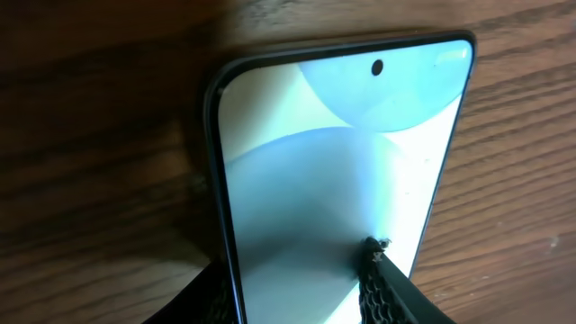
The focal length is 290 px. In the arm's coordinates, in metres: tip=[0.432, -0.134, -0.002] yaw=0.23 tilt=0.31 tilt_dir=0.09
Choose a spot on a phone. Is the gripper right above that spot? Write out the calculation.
Phone: at (330, 116)
Spot straight below the gripper: (285, 265)
Gap right in the image ≈ 0.010 m
Gap up in the image ≈ 0.052 m
Image right, in the arm's axes = (cos(yaw), sin(yaw)) = (cos(0.23), sin(0.23)) = (0.974, 0.228)
Image up, in the arm's axes = (-sin(yaw), cos(yaw)) = (-0.228, 0.974)
Move = gap right * image right + gap up * image up = 0.010 * (0.974, 0.228) + 0.052 * (-0.228, 0.974) = (-0.002, 0.053) m
Goal = tip + move = (0.432, -0.134) + (-0.002, 0.053) = (0.430, -0.081) m
Length of the move = sqrt((-0.002)^2 + 0.053^2) = 0.053 m
Lined up (within 0.02 m)? 0.053 >= 0.02, so no
